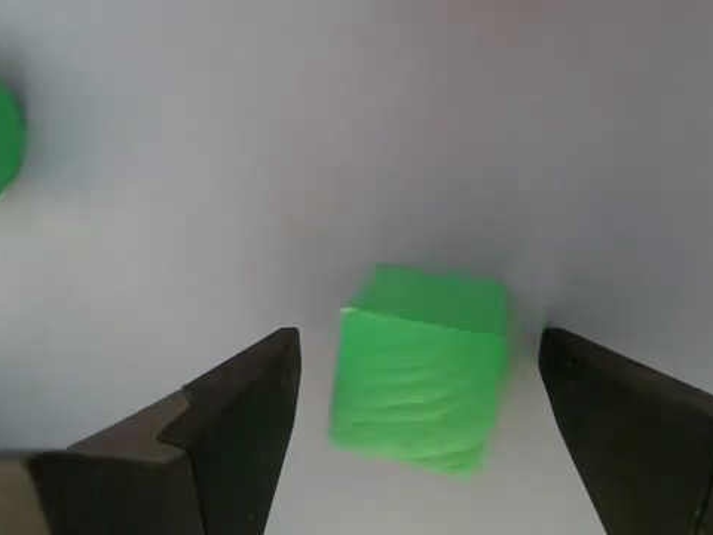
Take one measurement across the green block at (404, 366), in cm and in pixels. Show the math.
True size ≈ 2.9 cm
Edges: (339, 357), (504, 382)
Size in the image = √((504 − 339)² + (382 − 357)²) = 167 px
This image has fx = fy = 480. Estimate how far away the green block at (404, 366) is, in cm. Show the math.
Depth = focal length × true size ÷ size in the image = 480 × 2.9 ÷ 167 = 8.3 cm
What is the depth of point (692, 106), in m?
0.09
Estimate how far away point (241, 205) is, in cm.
11.4
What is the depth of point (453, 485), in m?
0.12
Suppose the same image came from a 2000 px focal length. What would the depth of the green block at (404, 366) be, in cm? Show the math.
Depth = focal length × true size ÷ size in the image = 2000 × 2.9 ÷ 167 = 34.7 cm
